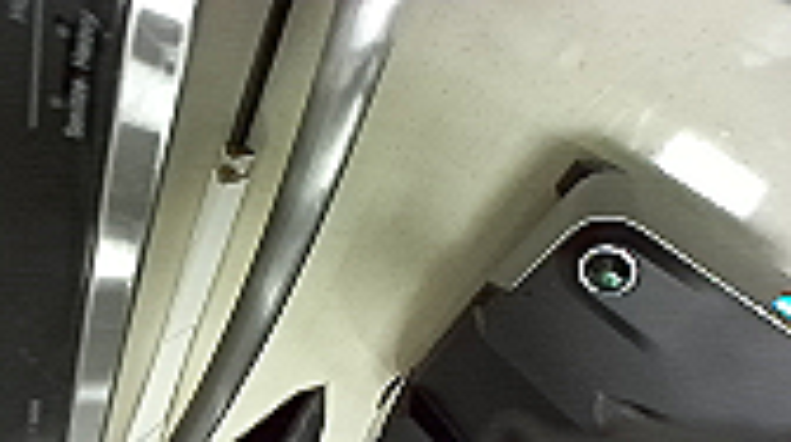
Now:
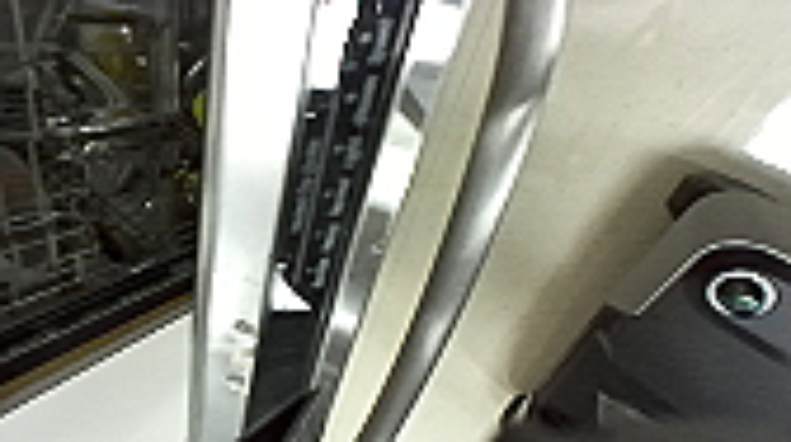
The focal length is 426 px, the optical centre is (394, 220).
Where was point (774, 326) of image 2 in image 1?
[637, 304]
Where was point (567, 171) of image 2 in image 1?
[469, 146]
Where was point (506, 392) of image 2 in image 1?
[388, 373]
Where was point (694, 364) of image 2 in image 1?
[559, 342]
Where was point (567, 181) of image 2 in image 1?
[468, 156]
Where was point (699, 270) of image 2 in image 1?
[570, 246]
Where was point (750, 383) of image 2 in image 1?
[608, 362]
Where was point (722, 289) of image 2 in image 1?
[591, 265]
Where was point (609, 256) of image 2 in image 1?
[501, 238]
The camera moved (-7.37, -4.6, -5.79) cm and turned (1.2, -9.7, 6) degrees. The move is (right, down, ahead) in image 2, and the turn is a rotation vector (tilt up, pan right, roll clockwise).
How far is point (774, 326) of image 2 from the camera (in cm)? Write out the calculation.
Match in image 1: (637, 304)
Lens distortion: small
Without the rotation = (637, 304) rotated by (-1.2, 9.7, -6) degrees = (755, 291)
Disparity in y = 291 - 326 = -35 px
Pixels from centre = 291 - 220 = 71 px
Depth = (focal length * move down - pixels from centre * move ahead) / disparity = (426 * (-4.6) - 71 * (-5.79)) / (-35) = (-1959.6 - (-411.09)) / (-35) = -1548.51 / (-35) = 44.2 cm
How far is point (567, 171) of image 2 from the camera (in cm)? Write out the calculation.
Match in image 1: (469, 146)
Lens distortion: small
Without the rotation = (469, 146) rotated by (-1.2, 9.7, -6) degrees = (538, 141)
Disparity in y = 141 - 171 = -30 px
Pixels from centre = 141 - 220 = -79 px
Depth = (focal length * move down - pixels from centre * move ahead) / disparity = (426 * (-4.6) - (-79) * (-5.79)) / (-30) = (-1959.6 - 457.41) / (-30) = -2417.01 / (-30) = 80.6 cm
